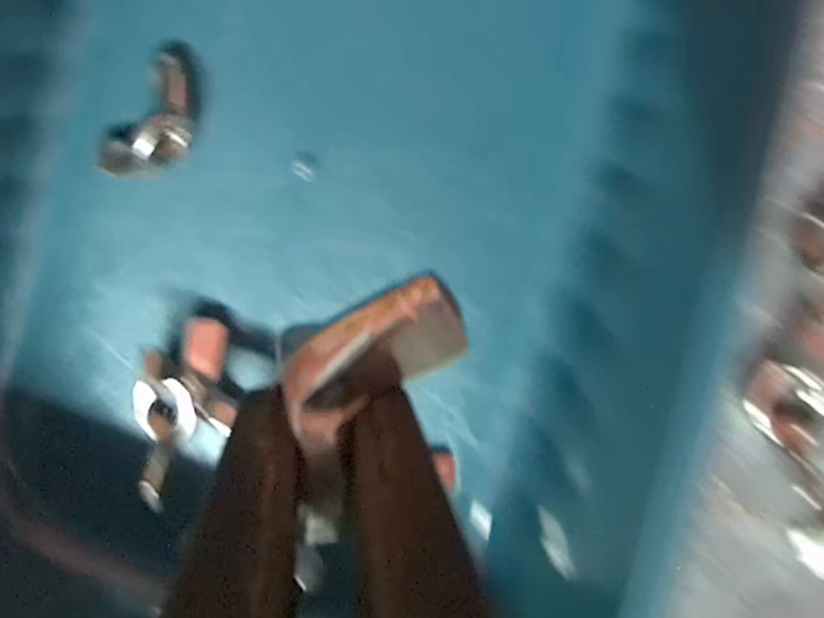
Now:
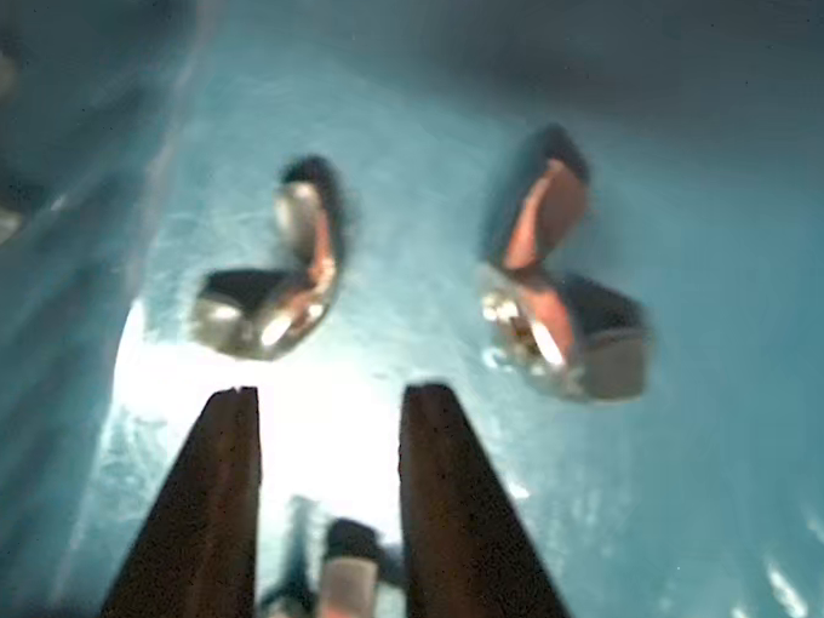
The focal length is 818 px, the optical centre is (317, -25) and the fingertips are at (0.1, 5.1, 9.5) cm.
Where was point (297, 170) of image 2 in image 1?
[165, 48]
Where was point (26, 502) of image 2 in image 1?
out of view
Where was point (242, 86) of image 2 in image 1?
out of view
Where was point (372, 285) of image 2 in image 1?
[218, 122]
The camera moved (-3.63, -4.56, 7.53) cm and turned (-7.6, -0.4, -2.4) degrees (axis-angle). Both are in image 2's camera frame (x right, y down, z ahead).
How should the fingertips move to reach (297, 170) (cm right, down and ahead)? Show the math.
Match in image 1: (165, 48)
Lens distortion: small
Without the rotation = (165, 48) rotated by (7.6, 0.4, 2.4) degrees = (171, -67)
Parallax in y = -67 - 170 = -237 px
Pixels from centre = -67 - (-25) = -42 px
Depth = (focal length × move down - pixels from centre × move ahead) / parallax = (818 × (-4.56) - (-42) × 7.53) / (-237) = (-3730.08 - (-316.26)) / (-237) = -3413.82 / (-237) = 14.4 cm
Right of the camera ≈ -0.4 cm
Down from the camera ≈ 3.2 cm
Offset = (right, down, depth) - fingertips = (-0.4, 3.2, 14.4) - (0.1, 5.1, 9.5) = (-0.5, -1.9, 4.9) cm
Would closing now pinch that exact spot? no
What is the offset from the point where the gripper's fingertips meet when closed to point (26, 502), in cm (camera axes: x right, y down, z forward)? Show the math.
Match in image 1: out of view, so can't triangulate
Depth by eye ≈ 14.4 cm
Right of the camera ≈ -5.2 cm
Down from the camera ≈ 8.7 cm
Offset = (right, down, depth) - fingertips = (-5.2, 8.7, 14.4) - (0.1, 5.1, 9.5) = (-5.3, 3.6, 4.9) cm
Would closing now pinch that exact spot? no
